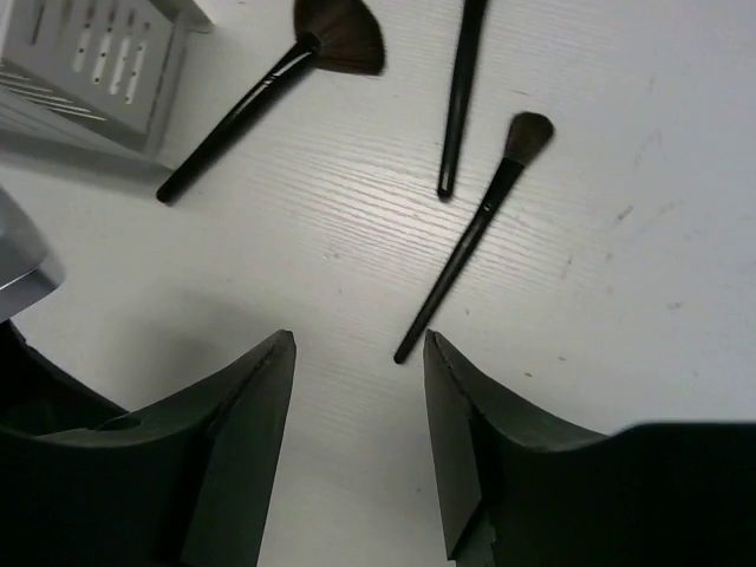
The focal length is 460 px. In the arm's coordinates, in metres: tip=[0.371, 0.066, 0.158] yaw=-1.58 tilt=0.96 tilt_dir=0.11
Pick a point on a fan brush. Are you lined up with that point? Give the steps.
Fan brush: pixel (272, 82)
Where the gripper would land, going straight down: (406, 332)
Offset right in the image: about -0.087 m
Offset up in the image: about 0.163 m
Image right, in the arm's axes = (cos(yaw), sin(yaw)) = (cos(-1.58), sin(-1.58)) = (-0.009, -1.000)
Image up, in the arm's axes = (-sin(yaw), cos(yaw)) = (1.000, -0.009)
Move = offset right * image right + offset up * image up = -0.087 * (-0.009, -1.000) + 0.163 * (1.000, -0.009) = (0.164, 0.086) m
New position = tip + move = (0.371, 0.066) + (0.164, 0.086) = (0.535, 0.152) m
Length of the move = sqrt(0.164^2 + 0.086^2) = 0.185 m
Lined up (within 0.02 m)? 0.185 >= 0.02, so no
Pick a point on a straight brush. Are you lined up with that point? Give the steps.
Straight brush: pixel (461, 95)
Where the gripper would land, going straight down: (406, 332)
Offset right in the image: about 0.035 m
Offset up in the image: about 0.146 m
Image right, in the arm's axes = (cos(yaw), sin(yaw)) = (cos(-1.58), sin(-1.58)) = (-0.009, -1.000)
Image up, in the arm's axes = (-sin(yaw), cos(yaw)) = (1.000, -0.009)
Move = offset right * image right + offset up * image up = 0.035 * (-0.009, -1.000) + 0.146 * (1.000, -0.009) = (0.146, -0.036) m
New position = tip + move = (0.371, 0.066) + (0.146, -0.036) = (0.517, 0.030) m
Length of the move = sqrt(0.146^2 + (-0.036)^2) = 0.150 m
Lined up (within 0.02 m)? 0.150 >= 0.02, so no
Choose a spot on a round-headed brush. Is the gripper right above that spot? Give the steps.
Round-headed brush: pixel (473, 249)
Where the gripper would land, going straight down: (406, 332)
Offset right in the image: about 0.041 m
Offset up in the image: about 0.051 m
Image right, in the arm's axes = (cos(yaw), sin(yaw)) = (cos(-1.58), sin(-1.58)) = (-0.009, -1.000)
Image up, in the arm's axes = (-sin(yaw), cos(yaw)) = (1.000, -0.009)
Move = offset right * image right + offset up * image up = 0.041 * (-0.009, -1.000) + 0.051 * (1.000, -0.009) = (0.051, -0.041) m
New position = tip + move = (0.371, 0.066) + (0.051, -0.041) = (0.422, 0.025) m
Length of the move = sqrt(0.051^2 + (-0.041)^2) = 0.065 m
Lined up (within 0.02 m)? 0.065 >= 0.02, so no
